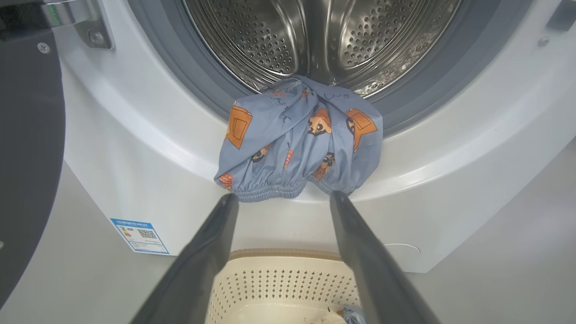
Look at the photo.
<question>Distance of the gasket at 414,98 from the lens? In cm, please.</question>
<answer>23.2 cm</answer>
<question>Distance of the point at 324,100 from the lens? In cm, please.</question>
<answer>29.7 cm</answer>
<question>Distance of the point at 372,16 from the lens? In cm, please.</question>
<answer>44.8 cm</answer>
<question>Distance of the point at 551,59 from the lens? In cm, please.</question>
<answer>19.0 cm</answer>
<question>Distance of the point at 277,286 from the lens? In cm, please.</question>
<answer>39.8 cm</answer>
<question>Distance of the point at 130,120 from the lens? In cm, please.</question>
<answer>23.8 cm</answer>
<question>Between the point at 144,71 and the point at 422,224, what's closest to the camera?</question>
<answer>The point at 144,71</answer>
